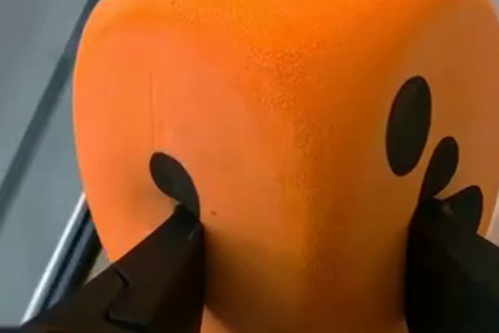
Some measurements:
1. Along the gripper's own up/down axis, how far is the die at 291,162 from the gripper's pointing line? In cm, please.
up by 2.5
